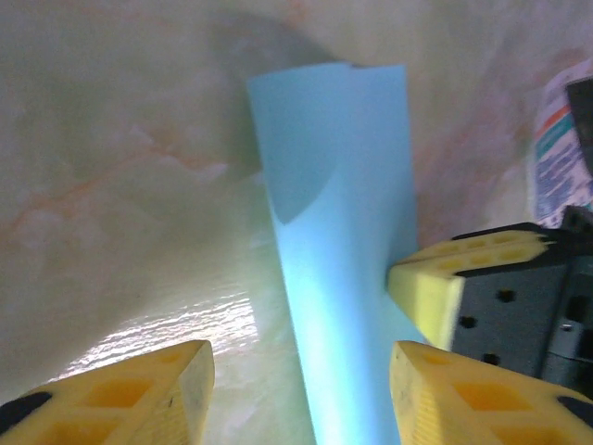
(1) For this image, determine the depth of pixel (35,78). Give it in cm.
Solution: Approx. 8.5 cm
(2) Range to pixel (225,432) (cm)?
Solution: Approx. 13.3 cm
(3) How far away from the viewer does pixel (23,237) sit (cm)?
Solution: Approx. 8.8 cm
